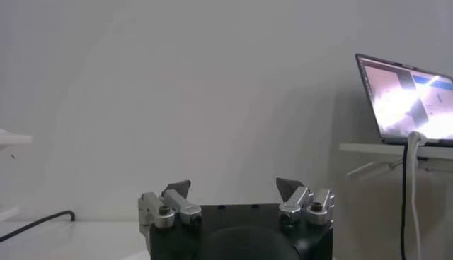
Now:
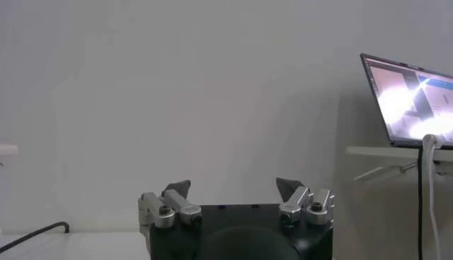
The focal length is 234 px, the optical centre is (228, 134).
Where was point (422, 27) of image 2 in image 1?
[419, 28]
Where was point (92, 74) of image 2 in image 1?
[95, 72]
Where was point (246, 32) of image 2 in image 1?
[244, 32]
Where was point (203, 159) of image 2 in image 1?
[201, 154]
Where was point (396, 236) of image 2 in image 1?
[389, 232]
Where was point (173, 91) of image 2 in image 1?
[172, 89]
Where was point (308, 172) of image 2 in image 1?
[303, 168]
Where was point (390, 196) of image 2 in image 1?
[383, 192]
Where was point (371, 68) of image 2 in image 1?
[366, 67]
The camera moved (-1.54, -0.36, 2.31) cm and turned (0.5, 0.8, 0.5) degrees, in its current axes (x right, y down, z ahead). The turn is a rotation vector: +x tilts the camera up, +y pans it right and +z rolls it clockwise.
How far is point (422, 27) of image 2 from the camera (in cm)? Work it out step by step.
Same point in image 1: (419, 28)
Lens distortion: small
Without the rotation = (419, 28) rotated by (-0.5, -0.8, -0.5) degrees = (412, 30)
Shift in x = 412 − 422 = -10 px
Pixels from centre = 412 − 228 = 184 px
Depth = (focal length × move right − pixels from centre × move ahead) / shift = (234 × (-1.54) − 184 × 2.31) / (-10) = (-360.36 − 425.04) / (-10) = -785.4 / (-10) = 78.5 cm
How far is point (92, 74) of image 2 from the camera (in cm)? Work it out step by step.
Same point in image 1: (95, 72)
Lens distortion: small
Without the rotation = (95, 72) rotated by (-0.5, -0.8, -0.5) degrees = (90, 75)
Shift in x = 90 − 92 = -2 px, too small to triangulate
Estimated depth ≈ 49.3 cm
